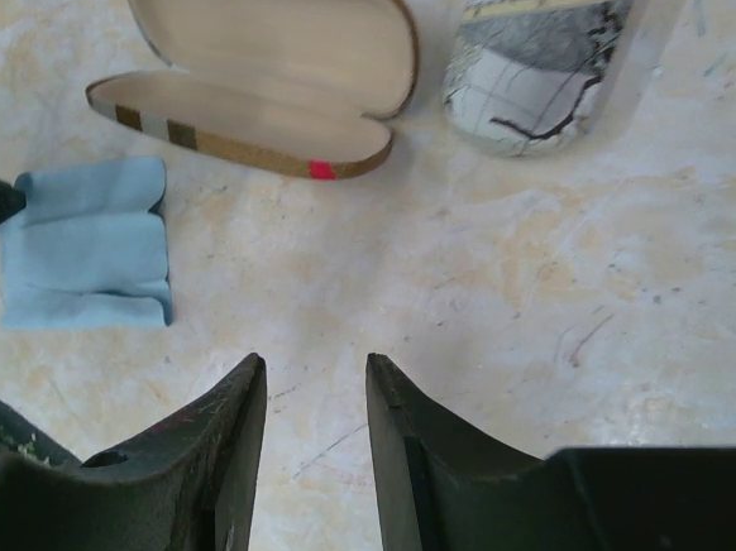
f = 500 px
The left-right offset of the light blue cloth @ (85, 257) with respect to the end effector is 14.9cm to the left.
The estimated depth of the light blue cloth from the camera is 30.7cm.
